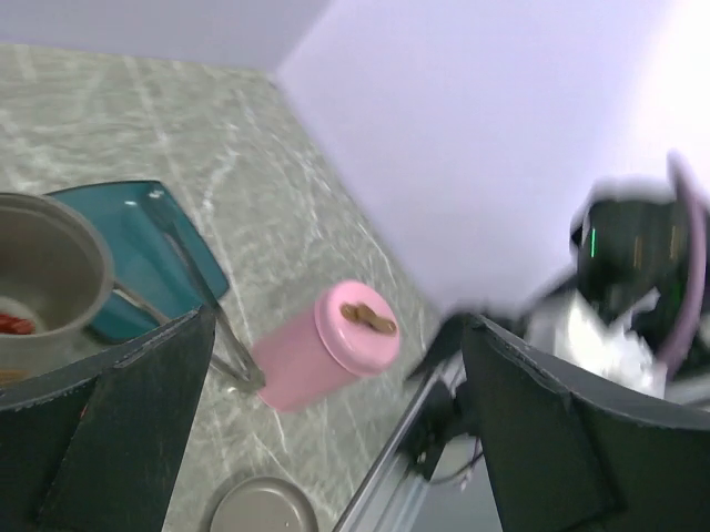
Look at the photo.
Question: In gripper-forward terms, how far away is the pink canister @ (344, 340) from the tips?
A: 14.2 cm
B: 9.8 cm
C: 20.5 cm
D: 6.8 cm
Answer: A: 14.2 cm

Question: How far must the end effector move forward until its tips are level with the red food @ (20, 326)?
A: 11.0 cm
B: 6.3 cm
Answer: A: 11.0 cm

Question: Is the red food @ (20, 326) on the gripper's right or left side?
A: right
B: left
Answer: B: left

